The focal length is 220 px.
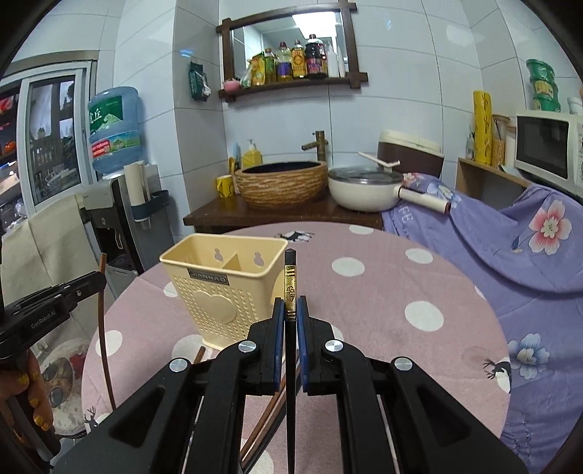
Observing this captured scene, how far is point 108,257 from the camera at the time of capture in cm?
86.3

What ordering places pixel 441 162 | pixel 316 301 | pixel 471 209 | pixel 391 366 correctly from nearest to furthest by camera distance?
pixel 391 366
pixel 316 301
pixel 471 209
pixel 441 162

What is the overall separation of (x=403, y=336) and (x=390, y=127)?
1012 millimetres

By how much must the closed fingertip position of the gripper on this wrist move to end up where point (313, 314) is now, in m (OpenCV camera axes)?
(0.034, 0.075, 0.219)

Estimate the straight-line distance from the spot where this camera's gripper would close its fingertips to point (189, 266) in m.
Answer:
0.138

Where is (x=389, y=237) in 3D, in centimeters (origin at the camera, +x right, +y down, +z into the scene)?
(26.4, -2.3, 56.5)

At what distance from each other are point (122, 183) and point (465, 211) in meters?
1.239

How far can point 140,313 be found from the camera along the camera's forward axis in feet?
1.186

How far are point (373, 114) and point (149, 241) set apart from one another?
1.220m

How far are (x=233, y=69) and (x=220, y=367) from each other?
1.361m

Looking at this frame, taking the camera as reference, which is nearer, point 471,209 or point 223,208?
point 471,209

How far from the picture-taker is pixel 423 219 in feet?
2.029

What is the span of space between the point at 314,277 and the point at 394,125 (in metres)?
0.930

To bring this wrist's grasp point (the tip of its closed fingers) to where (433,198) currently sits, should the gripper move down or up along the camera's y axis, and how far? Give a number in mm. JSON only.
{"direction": "up", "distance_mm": 180}

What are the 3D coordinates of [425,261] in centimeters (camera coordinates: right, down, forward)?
(30.5, 3.6, 44.3)

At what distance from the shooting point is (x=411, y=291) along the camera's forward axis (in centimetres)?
36.5

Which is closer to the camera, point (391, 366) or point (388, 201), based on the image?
point (391, 366)

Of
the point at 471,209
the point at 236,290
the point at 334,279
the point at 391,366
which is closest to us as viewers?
the point at 391,366

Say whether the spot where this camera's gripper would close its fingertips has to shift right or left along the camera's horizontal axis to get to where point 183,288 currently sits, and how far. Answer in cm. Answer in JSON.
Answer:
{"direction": "left", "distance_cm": 12.9}

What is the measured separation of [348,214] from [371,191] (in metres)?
0.115

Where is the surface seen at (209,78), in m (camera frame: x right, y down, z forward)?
(-0.432, -0.883, 0.878)

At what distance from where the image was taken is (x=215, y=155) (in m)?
1.066

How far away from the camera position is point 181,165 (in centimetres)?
84.0

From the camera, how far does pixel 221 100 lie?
3.358 feet

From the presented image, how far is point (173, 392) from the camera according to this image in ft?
0.158

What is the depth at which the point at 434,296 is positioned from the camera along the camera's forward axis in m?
0.343

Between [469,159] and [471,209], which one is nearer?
[471,209]
